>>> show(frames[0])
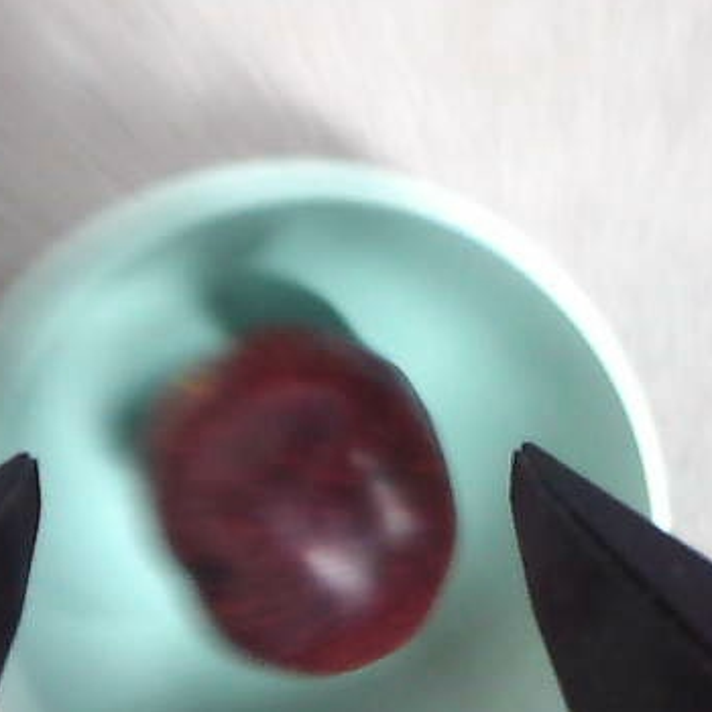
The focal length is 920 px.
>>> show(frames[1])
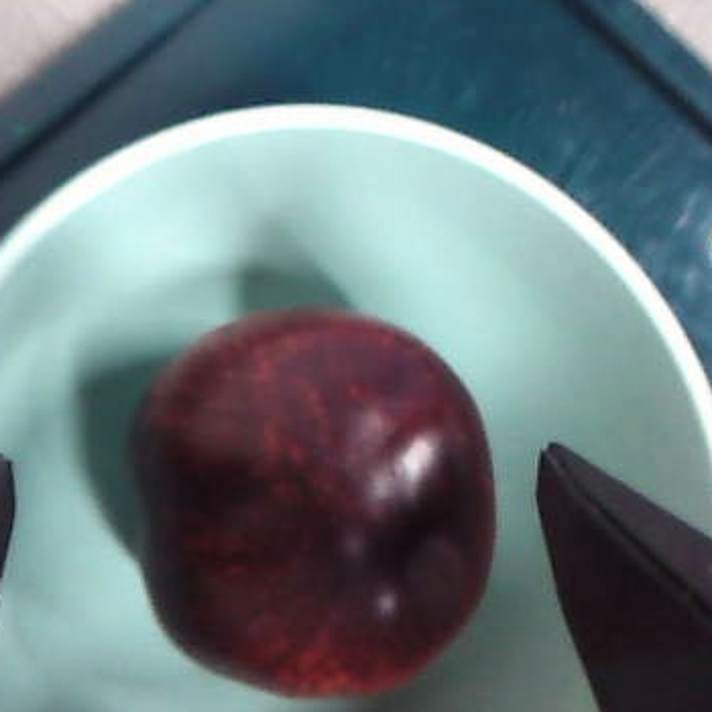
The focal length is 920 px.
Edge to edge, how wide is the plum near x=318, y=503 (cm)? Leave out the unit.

5.1

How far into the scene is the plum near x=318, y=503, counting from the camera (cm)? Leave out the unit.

12.0

